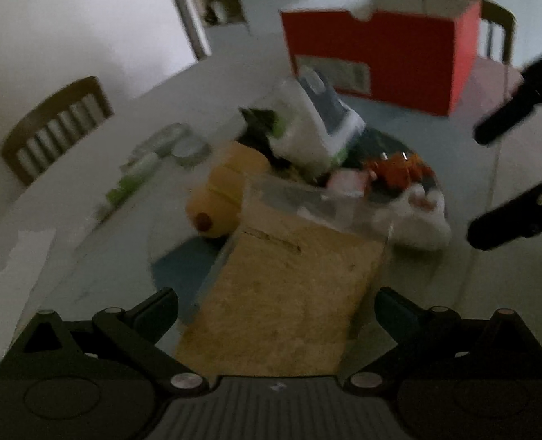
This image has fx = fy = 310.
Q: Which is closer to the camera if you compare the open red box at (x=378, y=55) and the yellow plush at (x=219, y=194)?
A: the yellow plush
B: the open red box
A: A
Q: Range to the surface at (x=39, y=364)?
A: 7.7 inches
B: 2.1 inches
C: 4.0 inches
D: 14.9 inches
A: B
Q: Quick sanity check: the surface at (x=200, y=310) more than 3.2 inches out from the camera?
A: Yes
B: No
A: A
